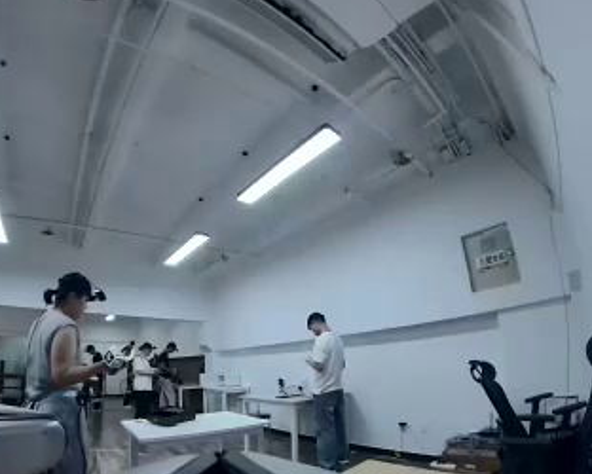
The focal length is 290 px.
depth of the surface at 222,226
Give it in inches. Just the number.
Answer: 165.1
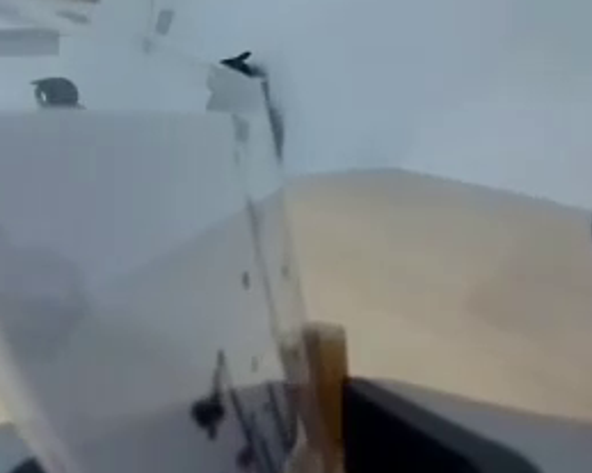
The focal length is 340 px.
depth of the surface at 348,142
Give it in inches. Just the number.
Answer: 44.1
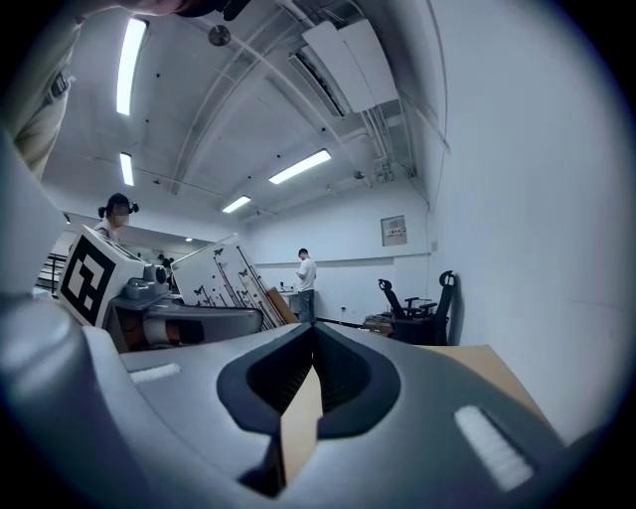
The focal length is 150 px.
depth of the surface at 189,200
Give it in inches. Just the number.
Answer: 141.8
